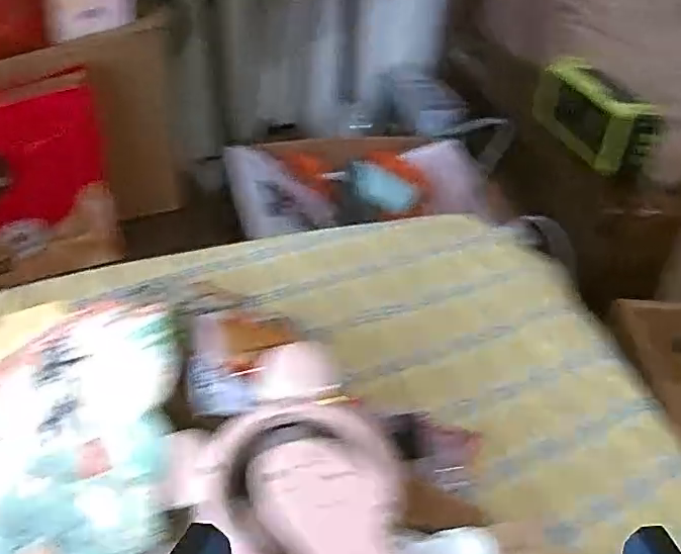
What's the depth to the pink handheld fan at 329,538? 24.0 cm
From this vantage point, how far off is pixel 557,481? 30.7 cm
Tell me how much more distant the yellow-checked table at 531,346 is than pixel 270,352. 9.6 cm
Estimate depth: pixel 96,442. 27.7 cm
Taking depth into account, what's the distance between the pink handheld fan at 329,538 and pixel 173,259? 28.2 cm
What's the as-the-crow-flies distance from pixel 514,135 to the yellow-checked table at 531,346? 49.8 cm
